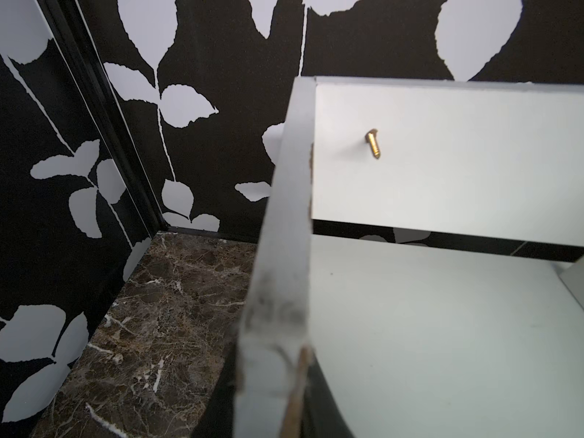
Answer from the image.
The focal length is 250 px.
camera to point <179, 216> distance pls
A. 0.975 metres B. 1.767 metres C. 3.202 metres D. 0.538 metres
D
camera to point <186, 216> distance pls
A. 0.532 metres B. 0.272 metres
A
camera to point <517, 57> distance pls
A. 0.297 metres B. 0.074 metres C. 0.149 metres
A
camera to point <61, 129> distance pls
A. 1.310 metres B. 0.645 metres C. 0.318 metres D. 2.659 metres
C
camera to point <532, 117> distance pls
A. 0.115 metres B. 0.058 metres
A
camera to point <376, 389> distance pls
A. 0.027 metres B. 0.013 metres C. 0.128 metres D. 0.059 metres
C
